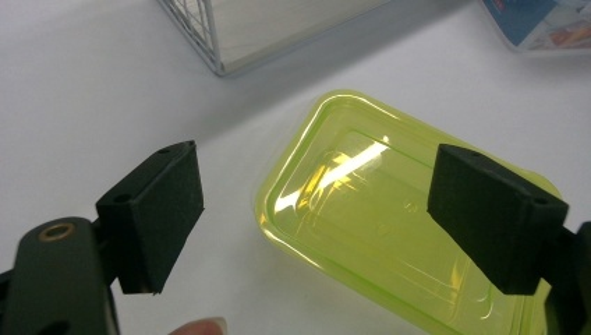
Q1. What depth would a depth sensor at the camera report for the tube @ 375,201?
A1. The camera can't see the tube from here.

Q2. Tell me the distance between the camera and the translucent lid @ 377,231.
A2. 20.5 centimeters

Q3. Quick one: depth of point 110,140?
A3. 21.8 centimeters

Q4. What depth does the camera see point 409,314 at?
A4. 17.7 centimeters

